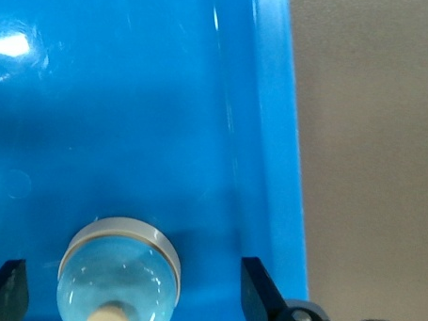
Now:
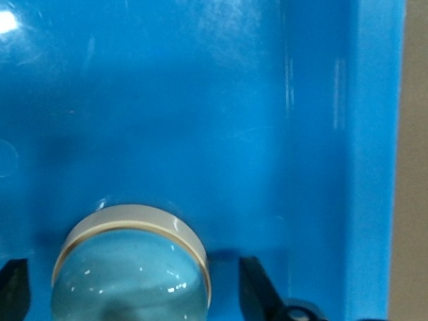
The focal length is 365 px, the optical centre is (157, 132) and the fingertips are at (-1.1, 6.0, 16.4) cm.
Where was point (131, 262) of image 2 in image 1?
[116, 261]
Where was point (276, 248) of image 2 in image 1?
[232, 253]
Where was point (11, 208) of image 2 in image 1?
[26, 222]
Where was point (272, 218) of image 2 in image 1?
[225, 227]
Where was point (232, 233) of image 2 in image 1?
[198, 242]
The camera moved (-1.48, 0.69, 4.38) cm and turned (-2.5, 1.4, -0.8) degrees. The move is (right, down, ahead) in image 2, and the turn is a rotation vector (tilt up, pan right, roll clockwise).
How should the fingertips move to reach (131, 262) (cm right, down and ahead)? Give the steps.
Match in image 1: (116, 261)
Lens distortion: small
Without the rotation = (116, 261) rotated by (2.5, -1.4, 0.8) degrees = (106, 243)
Disparity in x = 106 − 131 = -25 px
Pixels from centre = 106 − 157 = -51 px
Depth = (focal length × move right − pixels from centre × move ahead) / disparity = (365 × (-1.48) − (-51) × 4.38) / (-25) = (-540.2 − (-223.38)) / (-25) = -316.82 / (-25) = 12.7 cm
Right of the camera = (x − centre x) × depth / focal length = (131 − 157) × 12.7 / 365 = -0.9 cm
Down from the camera = (y − centre y) × depth / focal length = (262 − 132) × 12.7 / 365 = 4.5 cm
From the fingertips = (right, down, depth) − fingertips = (-0.9, 4.5, 12.7) − (-1.1, 6.0, 16.4) = (0.2, -1.5, -3.7) cm
Between the fingers? no
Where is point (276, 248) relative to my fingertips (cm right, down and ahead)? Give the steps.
Match in image 1: (232, 253)
Lens distortion: small
Without the rotation = (232, 253) rotated by (2.5, -1.4, 0.8) degrees = (220, 236)
Disparity in x = 220 − 276 = -56 px
Pixels from centre = 220 − 157 = 63 px
Depth = (focal length × move right − pixels from centre × move ahead) / disparity = (365 × (-1.48) − 63 × 4.38) / (-56) = (-540.2 − 275.94) / (-56) = -816.14 / (-56) = 14.6 cm
Right of the camera = (x − centre x) × depth / focal length = (276 − 157) × 14.6 / 365 = 4.8 cm
Down from the camera = (y − centre y) × depth / focal length = (248 − 132) × 14.6 / 365 = 4.6 cm
From the fingertips = (right, down, depth) − fingertips = (4.8, 4.6, 14.6) − (-1.1, 6.0, 16.4) = (5.9, -1.4, -1.8) cm
Between the fingers? no
